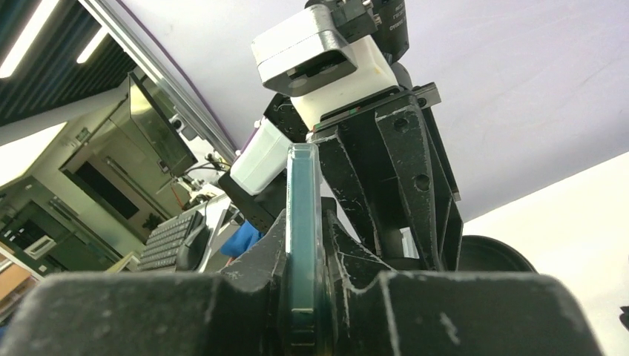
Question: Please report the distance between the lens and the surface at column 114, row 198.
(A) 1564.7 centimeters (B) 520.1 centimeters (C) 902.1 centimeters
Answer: B

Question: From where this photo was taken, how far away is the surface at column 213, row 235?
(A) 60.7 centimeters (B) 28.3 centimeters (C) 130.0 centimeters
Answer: A

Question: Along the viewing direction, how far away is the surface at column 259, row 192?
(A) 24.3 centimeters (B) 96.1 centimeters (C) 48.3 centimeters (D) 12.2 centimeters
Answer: C

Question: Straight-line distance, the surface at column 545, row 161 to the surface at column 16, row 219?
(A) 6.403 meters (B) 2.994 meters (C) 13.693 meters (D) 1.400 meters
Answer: A

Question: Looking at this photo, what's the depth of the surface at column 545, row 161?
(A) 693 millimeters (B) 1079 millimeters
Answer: A

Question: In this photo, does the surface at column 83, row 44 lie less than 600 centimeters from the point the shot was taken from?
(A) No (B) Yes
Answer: B

